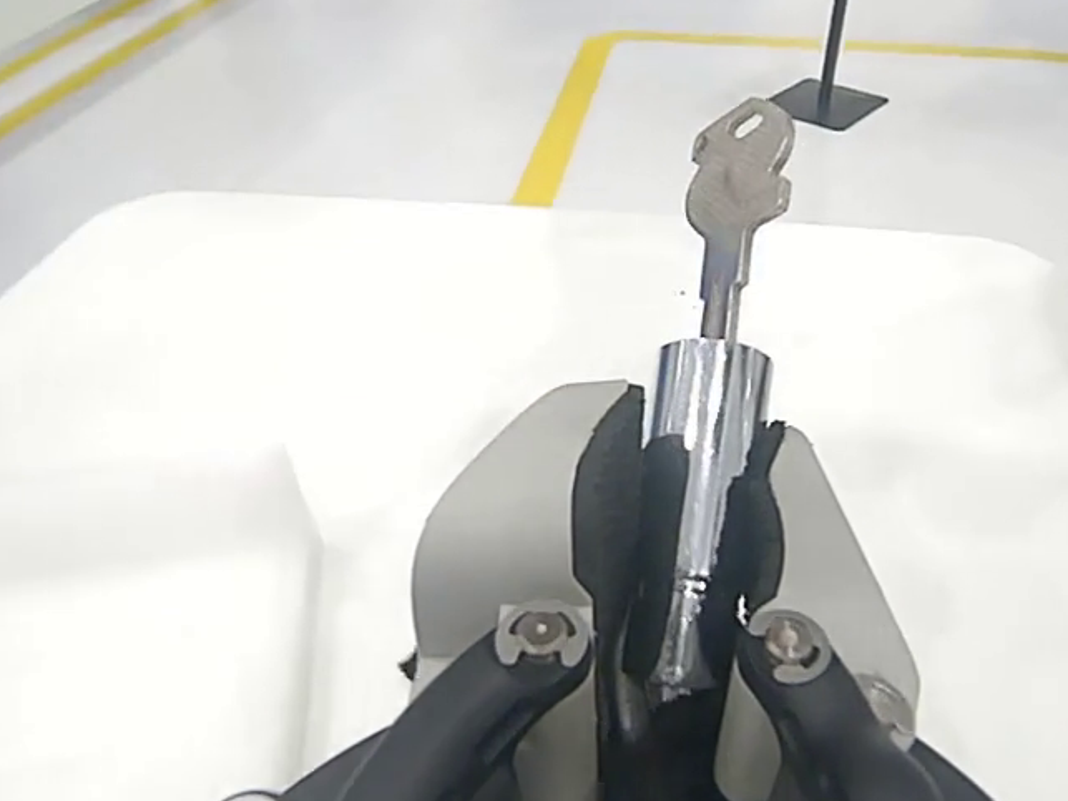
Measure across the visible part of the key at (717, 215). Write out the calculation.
True size: about 1.4 cm
Edges: (684, 211), (768, 223)
Size in the image = sqrt((768 - 684)^2 + (223 - 211)^2) = 85 px
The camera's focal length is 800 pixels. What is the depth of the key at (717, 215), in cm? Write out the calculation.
Depth = focal length * true size / size in the image = 800 * 1.4 / 85 = 13.2 cm
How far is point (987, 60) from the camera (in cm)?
257.9
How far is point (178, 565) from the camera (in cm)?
28.6
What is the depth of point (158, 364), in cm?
39.1
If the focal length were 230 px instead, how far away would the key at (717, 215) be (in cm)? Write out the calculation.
Depth = focal length * true size / size in the image = 230 * 1.4 / 85 = 3.8 cm
